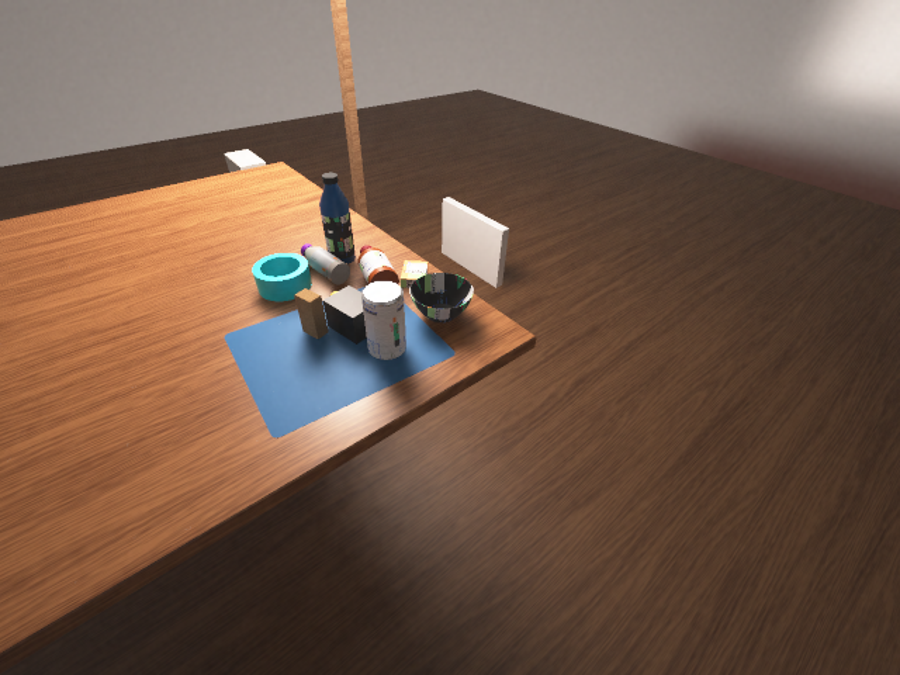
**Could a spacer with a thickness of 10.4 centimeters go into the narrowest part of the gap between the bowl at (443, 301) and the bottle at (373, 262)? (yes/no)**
no

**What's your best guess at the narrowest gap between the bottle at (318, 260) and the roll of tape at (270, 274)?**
1.4 centimeters

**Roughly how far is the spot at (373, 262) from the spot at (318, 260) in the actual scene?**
12.5 centimeters

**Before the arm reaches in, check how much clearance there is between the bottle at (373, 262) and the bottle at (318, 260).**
2.0 centimeters

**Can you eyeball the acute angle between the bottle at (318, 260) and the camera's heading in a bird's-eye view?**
46°

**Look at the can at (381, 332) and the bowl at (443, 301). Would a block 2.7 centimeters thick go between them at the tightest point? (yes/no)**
yes

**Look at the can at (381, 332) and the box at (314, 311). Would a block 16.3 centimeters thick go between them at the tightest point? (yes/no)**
no

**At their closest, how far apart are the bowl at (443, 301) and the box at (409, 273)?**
3.9 centimeters

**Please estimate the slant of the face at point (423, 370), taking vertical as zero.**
89°

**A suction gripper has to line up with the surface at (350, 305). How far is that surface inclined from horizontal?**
1°

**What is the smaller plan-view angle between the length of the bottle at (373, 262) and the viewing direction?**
25°

